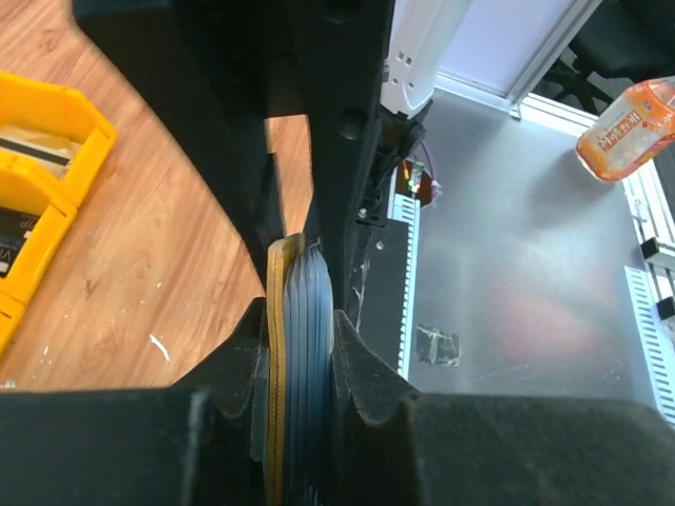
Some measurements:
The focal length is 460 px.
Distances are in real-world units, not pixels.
Distance, pixel 323,427 to pixel 177,211? Roughly is fine.
491 millimetres
Tell me the distance between the camera and pixel 326,105. Roughly is fine.
111 millimetres
Which is at a greater distance from the camera, pixel 74,116 or pixel 37,53?
Pixel 37,53
Looking at this photo, what's the depth of pixel 177,211? Roughly is fine.
544 millimetres
Give me the depth of pixel 323,427. Roughly is fine.
100 millimetres
